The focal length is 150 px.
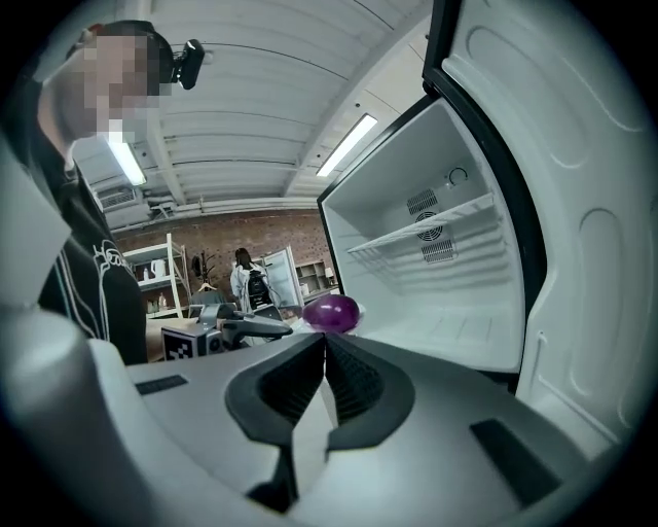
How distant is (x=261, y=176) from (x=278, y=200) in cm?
53.0

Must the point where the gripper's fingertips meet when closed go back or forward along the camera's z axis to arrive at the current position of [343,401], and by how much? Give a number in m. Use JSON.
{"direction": "back", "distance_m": 0.028}

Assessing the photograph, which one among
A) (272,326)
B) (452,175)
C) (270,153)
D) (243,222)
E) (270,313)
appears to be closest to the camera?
(272,326)

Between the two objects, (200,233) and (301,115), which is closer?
(301,115)

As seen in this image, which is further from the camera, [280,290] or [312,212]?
[312,212]

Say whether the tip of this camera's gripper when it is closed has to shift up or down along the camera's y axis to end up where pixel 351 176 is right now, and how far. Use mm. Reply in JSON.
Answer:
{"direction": "up", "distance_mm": 246}

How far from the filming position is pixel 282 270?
2.053 metres

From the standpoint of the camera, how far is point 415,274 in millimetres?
452

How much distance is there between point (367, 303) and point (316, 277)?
108.54 inches

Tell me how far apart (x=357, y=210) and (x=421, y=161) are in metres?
0.243

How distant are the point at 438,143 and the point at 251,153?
2.507 m

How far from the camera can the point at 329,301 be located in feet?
0.531

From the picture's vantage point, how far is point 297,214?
3369mm

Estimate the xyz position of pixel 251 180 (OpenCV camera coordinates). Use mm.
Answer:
(-1357, -1396, 2437)

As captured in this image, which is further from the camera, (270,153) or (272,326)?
(270,153)

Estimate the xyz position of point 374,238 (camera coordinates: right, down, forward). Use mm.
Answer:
(160, -71, 513)

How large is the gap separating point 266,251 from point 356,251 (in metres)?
2.720

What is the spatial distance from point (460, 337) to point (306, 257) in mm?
3127

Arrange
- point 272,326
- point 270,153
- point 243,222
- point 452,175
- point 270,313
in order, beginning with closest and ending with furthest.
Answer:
point 272,326
point 452,175
point 270,313
point 270,153
point 243,222

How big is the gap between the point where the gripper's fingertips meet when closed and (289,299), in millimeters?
2032

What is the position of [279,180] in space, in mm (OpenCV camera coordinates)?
(-920, -1487, 2698)

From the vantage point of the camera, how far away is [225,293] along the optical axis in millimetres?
2337

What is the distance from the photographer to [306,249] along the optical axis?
130.65 inches

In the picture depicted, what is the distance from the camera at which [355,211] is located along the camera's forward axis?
0.491m

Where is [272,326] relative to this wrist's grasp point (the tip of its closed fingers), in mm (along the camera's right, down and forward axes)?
(-79, 53, 118)

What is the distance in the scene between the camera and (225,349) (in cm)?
19.1

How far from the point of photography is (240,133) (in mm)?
1482
